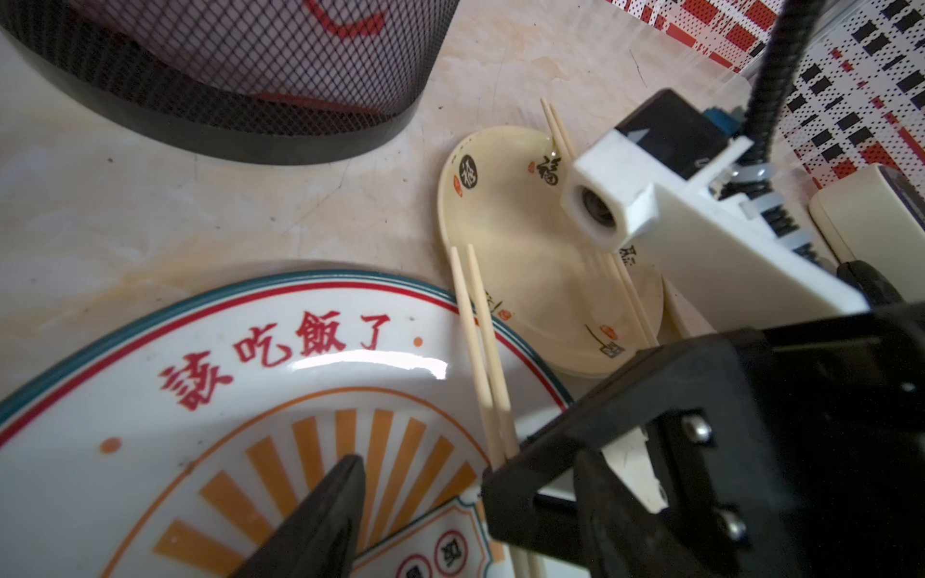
Input: If the hand keeps moving straight where it points, how far until the fingertips are level with the cream plate located at <547, 275>? Measure in m.
Output: 0.11m from the fingertips.
Input: The cream plate located at <547, 275> on the left side of the tool? Write 1 for yes and 0 for no.
Output: 0
